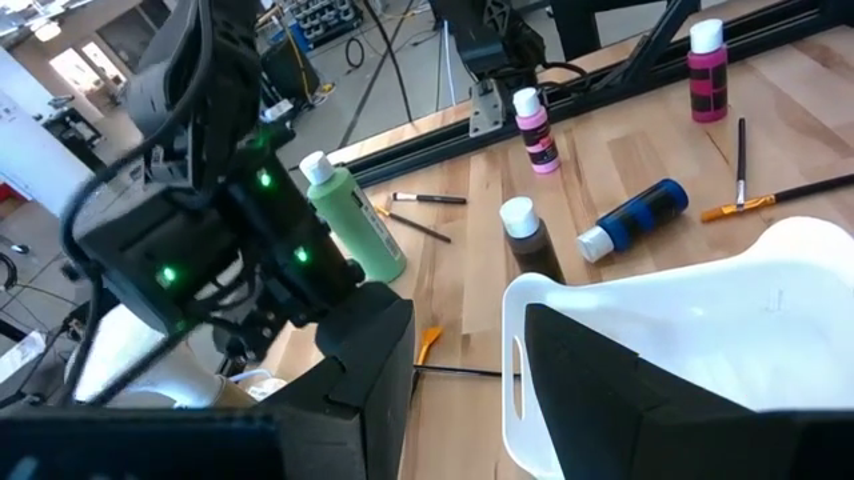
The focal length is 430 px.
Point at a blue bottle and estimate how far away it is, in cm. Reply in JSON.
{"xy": [659, 204], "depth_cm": 37.3}
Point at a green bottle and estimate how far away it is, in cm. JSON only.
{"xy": [339, 200], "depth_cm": 42.8}
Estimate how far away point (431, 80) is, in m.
3.252
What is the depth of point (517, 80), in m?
0.569
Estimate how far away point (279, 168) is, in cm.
28.9
